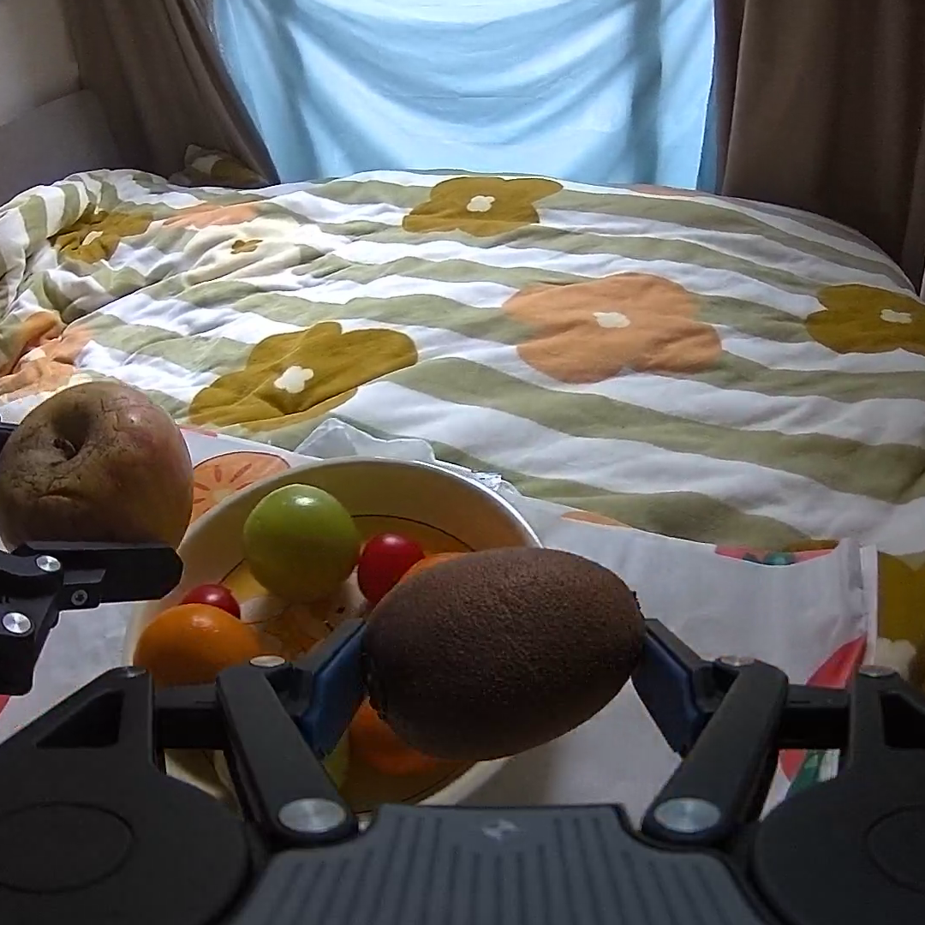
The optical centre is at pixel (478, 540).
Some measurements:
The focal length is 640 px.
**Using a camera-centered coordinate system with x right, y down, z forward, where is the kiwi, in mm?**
0, 31, 113

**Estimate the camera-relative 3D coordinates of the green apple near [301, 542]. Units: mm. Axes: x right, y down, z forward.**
-89, 29, 281

